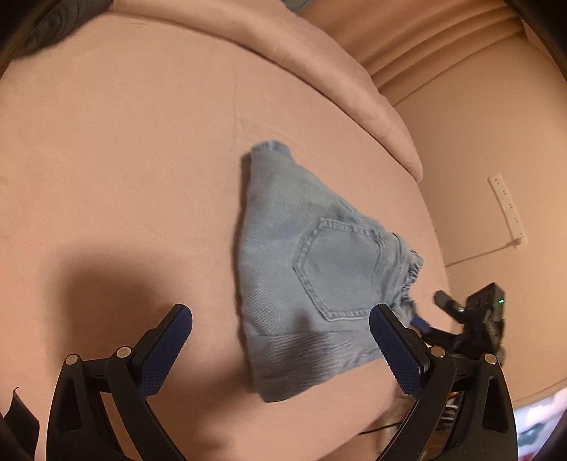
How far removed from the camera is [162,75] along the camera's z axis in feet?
0.570

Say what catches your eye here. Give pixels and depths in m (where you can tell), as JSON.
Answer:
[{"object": "folded light-blue denim pants", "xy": [312, 269], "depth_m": 0.171}, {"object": "stitched back pocket", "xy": [337, 273]}, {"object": "pink bed sheet", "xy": [124, 159], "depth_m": 0.125}]

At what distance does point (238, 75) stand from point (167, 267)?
0.311m

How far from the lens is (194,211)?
15.4 cm

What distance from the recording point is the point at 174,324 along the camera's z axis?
0.279ft

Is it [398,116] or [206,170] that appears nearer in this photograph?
[206,170]

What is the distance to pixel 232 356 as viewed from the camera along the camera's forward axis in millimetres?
133

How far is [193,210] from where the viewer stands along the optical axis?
15.3cm

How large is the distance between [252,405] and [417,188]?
3.033 ft

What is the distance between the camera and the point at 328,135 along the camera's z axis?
1.191ft

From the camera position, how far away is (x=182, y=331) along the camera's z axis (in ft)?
0.303

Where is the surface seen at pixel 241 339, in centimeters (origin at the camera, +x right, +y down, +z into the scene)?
(-2.8, 6.9, 14.2)

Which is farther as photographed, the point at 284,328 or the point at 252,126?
the point at 252,126

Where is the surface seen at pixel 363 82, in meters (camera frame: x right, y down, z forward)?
(0.284, -0.553, 0.575)

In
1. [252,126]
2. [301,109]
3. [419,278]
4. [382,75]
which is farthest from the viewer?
[382,75]

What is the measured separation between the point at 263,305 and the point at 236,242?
0.178 ft

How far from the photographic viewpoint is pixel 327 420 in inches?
6.23

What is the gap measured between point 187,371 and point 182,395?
1.7 cm
